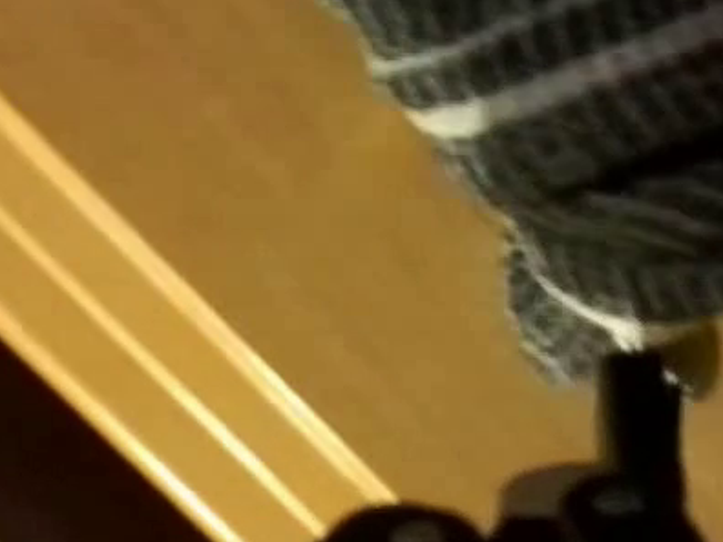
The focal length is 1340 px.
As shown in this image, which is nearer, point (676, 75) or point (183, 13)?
point (676, 75)

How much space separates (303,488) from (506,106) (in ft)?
0.198

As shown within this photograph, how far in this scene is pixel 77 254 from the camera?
186 mm

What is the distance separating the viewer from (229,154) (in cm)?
19.3

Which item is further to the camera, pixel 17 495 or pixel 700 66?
pixel 17 495

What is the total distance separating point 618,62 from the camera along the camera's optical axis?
173mm

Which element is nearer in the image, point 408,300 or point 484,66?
point 484,66

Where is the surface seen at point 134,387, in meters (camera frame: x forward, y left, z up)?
(0.188, 0.030, -0.016)

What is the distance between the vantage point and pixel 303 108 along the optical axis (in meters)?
0.199

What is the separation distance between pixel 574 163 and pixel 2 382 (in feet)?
0.286

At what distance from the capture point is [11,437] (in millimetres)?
202

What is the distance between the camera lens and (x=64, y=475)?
20.3cm

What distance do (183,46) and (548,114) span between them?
53 mm

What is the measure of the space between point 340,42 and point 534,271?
0.045m

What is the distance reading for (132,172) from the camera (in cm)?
18.7

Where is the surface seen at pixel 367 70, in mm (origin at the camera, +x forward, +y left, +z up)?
(187, -1, 27)

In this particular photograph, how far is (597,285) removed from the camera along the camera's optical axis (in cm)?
18.6
